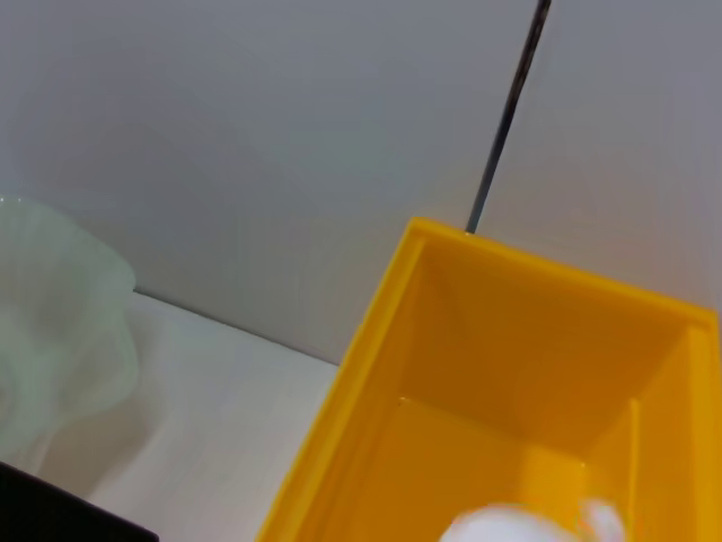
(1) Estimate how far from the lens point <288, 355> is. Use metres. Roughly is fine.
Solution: I'd say 0.40 metres.
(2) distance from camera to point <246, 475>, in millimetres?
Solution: The camera is 341 millimetres from point <246, 475>.
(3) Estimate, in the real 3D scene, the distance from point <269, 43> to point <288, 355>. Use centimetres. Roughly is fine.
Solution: They're about 18 centimetres apart.
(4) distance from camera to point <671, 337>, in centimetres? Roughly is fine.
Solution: Maybe 31 centimetres.
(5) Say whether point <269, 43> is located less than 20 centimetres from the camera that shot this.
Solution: No
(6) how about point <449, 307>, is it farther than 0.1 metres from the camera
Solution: Yes
